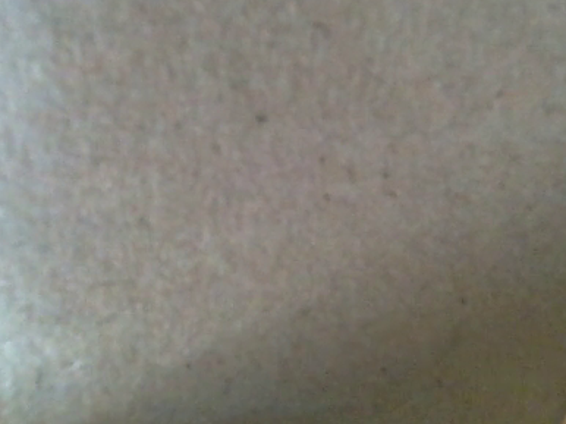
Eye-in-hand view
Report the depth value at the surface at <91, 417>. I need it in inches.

2 in.

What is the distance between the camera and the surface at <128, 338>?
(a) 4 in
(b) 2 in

b

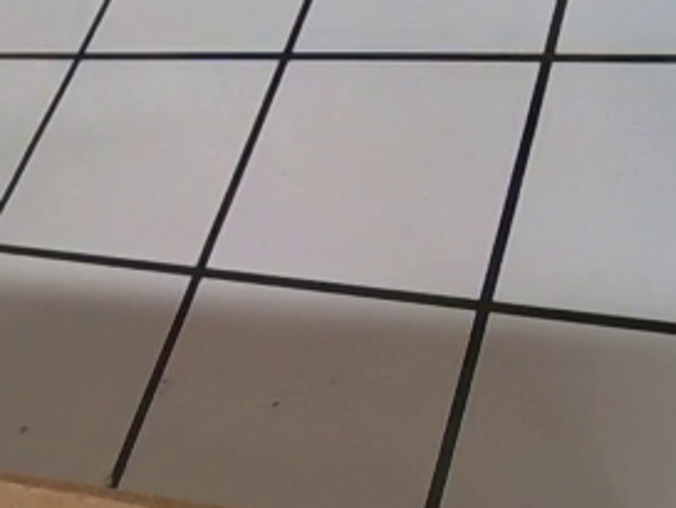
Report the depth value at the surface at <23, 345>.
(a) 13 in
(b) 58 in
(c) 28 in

a

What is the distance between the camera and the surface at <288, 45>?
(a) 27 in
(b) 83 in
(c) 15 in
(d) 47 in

c

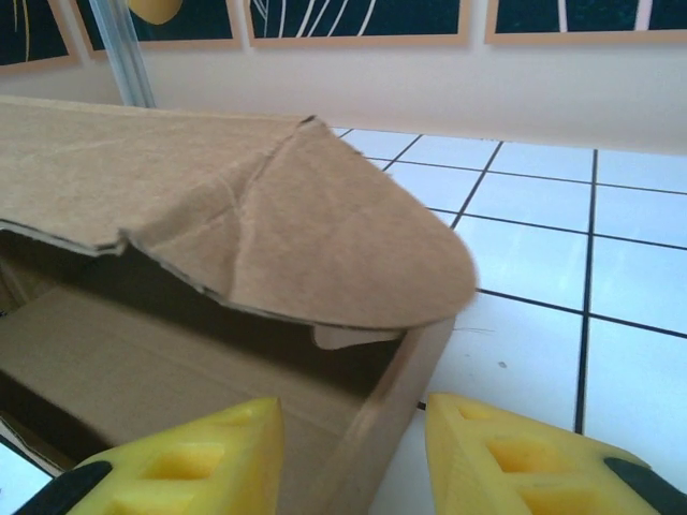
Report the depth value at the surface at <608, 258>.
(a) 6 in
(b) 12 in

b

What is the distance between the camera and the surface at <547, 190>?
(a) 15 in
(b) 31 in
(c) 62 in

a

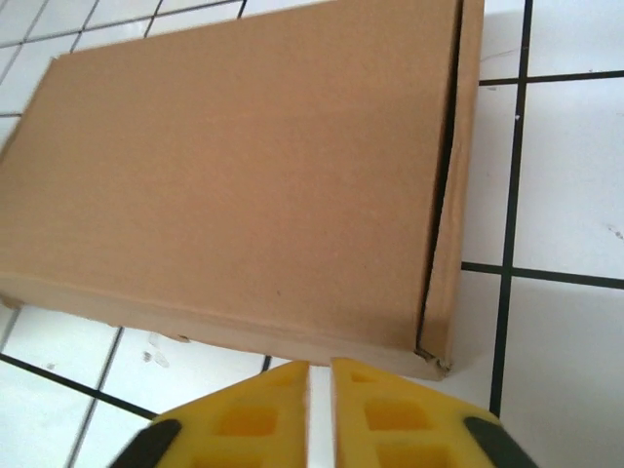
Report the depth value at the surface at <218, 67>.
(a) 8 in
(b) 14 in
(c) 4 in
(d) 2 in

a

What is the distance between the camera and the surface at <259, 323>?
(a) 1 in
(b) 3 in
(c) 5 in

c

